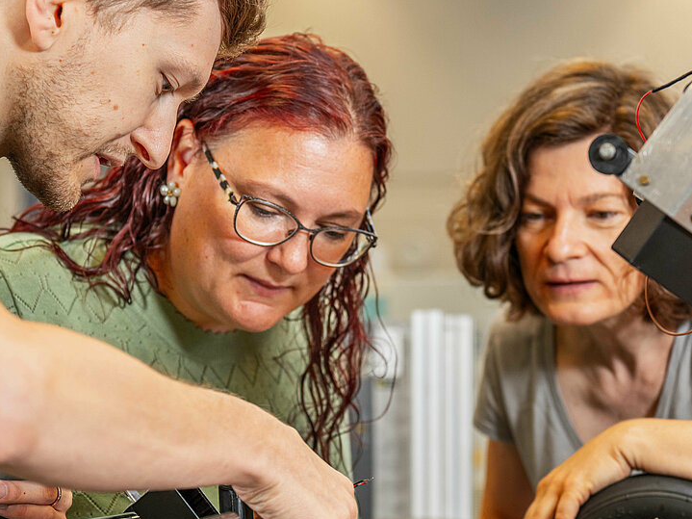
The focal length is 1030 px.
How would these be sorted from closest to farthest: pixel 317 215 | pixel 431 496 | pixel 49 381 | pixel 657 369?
1. pixel 49 381
2. pixel 317 215
3. pixel 657 369
4. pixel 431 496

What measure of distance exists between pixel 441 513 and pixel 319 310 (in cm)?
192

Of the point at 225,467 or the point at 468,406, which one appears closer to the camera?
the point at 225,467

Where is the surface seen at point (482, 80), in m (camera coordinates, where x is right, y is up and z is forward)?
(0.70, 0.92, 5.30)

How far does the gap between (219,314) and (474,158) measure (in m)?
0.69

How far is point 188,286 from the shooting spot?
126 centimetres

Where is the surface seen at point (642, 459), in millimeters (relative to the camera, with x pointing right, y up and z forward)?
(310, -209, 1103)

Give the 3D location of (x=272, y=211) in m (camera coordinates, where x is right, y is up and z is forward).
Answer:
(-0.08, 0.06, 1.18)

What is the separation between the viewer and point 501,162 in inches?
57.0

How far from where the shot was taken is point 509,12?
5.31m

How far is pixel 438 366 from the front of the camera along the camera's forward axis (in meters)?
3.23

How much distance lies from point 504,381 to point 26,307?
2.47 ft

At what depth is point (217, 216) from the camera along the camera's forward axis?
3.92 ft

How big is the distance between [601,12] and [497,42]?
21.0 inches

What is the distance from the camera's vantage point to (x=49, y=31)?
0.74 meters

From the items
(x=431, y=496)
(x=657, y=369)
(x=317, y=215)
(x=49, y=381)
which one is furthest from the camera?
(x=431, y=496)

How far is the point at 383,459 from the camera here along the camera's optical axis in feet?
10.6

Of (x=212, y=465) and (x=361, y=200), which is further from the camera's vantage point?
(x=361, y=200)

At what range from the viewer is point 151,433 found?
528mm

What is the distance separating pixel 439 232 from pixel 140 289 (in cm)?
413

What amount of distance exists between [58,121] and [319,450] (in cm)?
72

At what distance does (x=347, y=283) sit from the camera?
1431 mm

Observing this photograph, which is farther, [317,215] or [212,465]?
[317,215]
